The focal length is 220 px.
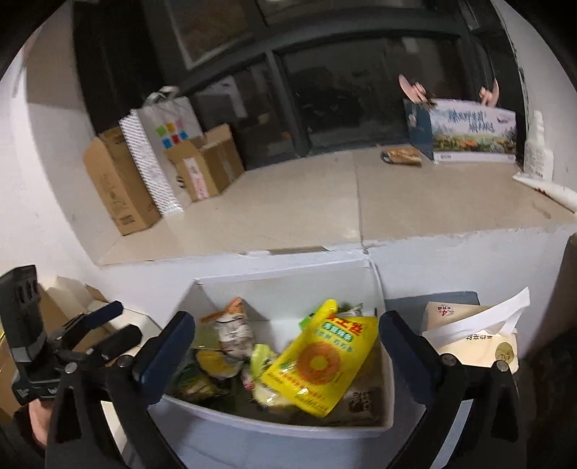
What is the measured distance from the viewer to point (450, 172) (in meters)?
0.376

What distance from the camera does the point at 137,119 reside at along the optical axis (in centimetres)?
49.0

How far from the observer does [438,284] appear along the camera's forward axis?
29.4cm

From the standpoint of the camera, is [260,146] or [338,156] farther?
[260,146]

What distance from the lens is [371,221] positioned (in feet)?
1.057

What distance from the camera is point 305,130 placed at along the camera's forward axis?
2.361 feet

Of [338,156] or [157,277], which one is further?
[338,156]

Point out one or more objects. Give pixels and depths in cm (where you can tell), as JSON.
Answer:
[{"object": "printed carton", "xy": [465, 130]}, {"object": "tissue box", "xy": [472, 336]}, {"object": "white snack box", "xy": [289, 429], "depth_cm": 13.8}, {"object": "yellow pouch", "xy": [321, 364], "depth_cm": 20.7}, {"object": "ledge", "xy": [307, 206], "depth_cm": 42.6}, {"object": "dotted paper bag", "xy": [155, 159], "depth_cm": 58.1}]

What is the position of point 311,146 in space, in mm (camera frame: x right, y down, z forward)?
(101, -384, 757)

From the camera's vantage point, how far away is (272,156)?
81.5 centimetres

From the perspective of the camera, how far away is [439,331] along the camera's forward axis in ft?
0.532

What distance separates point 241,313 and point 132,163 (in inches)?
25.76

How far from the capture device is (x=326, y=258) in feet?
1.020

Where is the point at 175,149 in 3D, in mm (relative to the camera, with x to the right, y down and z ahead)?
(-349, -320, 596)

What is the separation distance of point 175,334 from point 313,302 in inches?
10.67

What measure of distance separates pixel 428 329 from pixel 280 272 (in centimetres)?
21.4

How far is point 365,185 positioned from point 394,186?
63 mm

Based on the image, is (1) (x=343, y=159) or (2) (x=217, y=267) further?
(1) (x=343, y=159)
